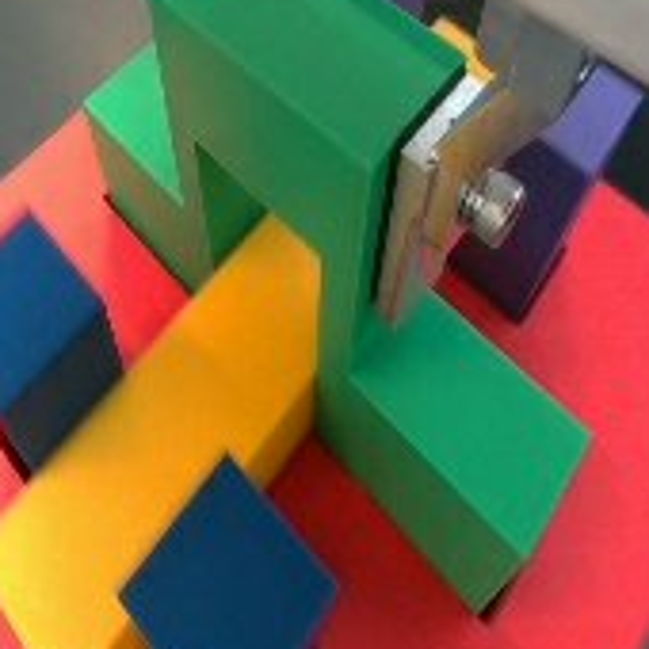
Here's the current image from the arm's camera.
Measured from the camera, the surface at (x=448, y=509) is 15 cm away.
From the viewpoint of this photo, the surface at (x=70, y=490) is 14 cm away.
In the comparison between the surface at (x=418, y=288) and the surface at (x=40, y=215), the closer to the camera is the surface at (x=418, y=288).
